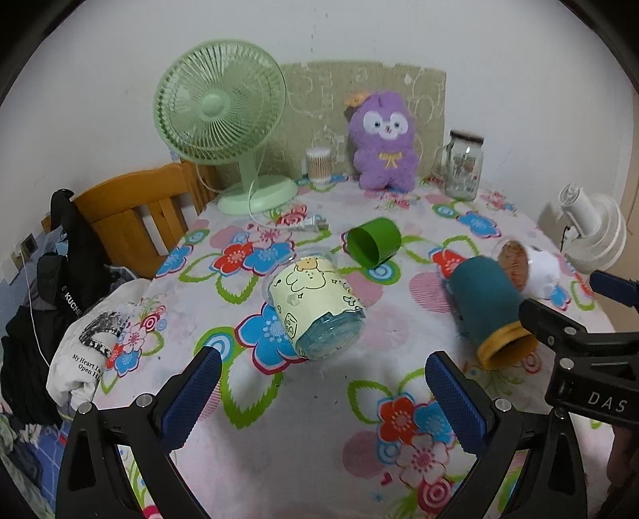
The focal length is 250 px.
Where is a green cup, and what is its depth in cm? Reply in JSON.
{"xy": [378, 240], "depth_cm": 26.4}
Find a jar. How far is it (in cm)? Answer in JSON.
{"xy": [460, 163], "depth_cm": 38.7}
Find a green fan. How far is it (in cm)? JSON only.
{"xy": [220, 100], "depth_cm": 25.8}
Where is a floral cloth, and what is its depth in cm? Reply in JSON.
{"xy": [347, 435], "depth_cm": 15.6}
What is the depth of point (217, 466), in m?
0.136
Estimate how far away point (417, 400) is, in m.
0.170
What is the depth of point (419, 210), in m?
0.400
